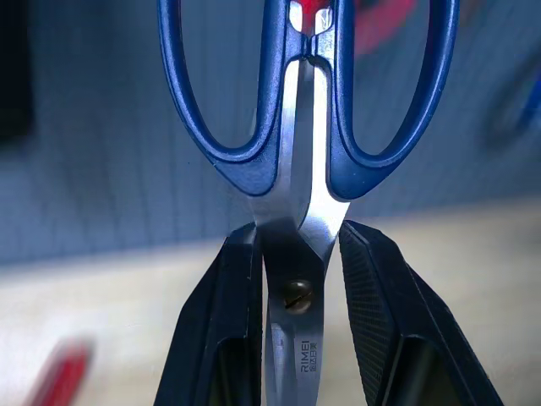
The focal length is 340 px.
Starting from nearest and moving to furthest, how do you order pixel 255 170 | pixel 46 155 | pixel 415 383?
pixel 415 383 → pixel 255 170 → pixel 46 155

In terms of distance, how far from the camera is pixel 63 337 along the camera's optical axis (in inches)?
9.92

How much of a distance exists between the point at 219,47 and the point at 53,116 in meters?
0.126

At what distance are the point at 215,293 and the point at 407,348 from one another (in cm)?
3.8

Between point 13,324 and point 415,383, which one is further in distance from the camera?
point 13,324

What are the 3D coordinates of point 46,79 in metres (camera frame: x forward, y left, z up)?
(0.215, 0.146, 0.082)

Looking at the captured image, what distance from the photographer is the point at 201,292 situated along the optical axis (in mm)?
70

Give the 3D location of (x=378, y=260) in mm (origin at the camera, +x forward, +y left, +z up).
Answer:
(74, -24, -12)

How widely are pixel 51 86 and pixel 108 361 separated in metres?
0.197

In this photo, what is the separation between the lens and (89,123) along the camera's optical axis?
242 millimetres

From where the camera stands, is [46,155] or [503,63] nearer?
[46,155]

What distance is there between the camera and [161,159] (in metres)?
0.277

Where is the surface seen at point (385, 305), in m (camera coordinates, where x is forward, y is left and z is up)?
(0.065, -0.023, -0.020)

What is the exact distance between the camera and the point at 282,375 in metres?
0.106

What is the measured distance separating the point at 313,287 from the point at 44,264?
30.3 cm

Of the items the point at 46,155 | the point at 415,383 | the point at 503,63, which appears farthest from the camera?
the point at 503,63

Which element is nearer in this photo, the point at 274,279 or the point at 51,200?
the point at 274,279

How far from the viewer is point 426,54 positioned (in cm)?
8.5

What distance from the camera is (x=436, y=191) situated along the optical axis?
41.0 centimetres

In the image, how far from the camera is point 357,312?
3.23 inches

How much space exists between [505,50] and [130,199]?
0.373 metres

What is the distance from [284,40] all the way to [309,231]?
0.159ft

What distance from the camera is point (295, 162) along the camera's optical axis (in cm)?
8.3
